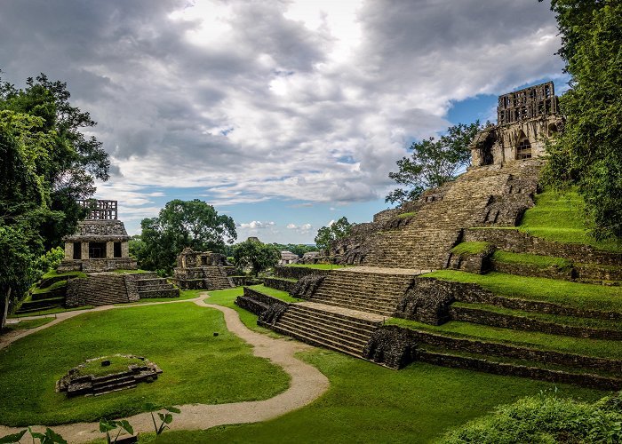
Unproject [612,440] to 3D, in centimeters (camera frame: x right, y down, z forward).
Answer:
(355, 257, 419)

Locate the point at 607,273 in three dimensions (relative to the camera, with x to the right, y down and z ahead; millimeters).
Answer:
(10141, 1748, 12172)

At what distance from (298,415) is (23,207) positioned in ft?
41.7

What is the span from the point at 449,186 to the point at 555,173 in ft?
53.7

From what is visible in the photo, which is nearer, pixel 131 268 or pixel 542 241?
pixel 542 241

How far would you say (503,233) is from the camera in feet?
53.6

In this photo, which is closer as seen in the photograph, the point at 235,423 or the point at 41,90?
the point at 235,423

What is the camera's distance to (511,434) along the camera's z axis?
489 cm

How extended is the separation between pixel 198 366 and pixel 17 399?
4626mm

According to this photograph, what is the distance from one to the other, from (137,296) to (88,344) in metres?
12.7

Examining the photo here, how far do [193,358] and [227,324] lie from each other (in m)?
5.37

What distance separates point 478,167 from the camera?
2897 centimetres

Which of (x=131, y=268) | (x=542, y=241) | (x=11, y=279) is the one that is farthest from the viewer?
(x=131, y=268)

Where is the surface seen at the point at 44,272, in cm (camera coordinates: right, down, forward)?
(-1108, 209, 1480)

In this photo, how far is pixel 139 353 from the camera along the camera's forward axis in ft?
43.1

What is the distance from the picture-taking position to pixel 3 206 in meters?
12.9

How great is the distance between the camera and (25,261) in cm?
1213

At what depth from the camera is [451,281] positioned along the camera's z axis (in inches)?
535

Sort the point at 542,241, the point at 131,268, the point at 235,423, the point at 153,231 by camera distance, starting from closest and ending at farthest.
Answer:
the point at 235,423 < the point at 542,241 < the point at 131,268 < the point at 153,231

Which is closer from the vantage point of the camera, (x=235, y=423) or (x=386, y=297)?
(x=235, y=423)

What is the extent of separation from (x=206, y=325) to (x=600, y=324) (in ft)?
50.4

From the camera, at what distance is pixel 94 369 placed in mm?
10492

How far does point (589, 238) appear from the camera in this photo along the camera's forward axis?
14023mm
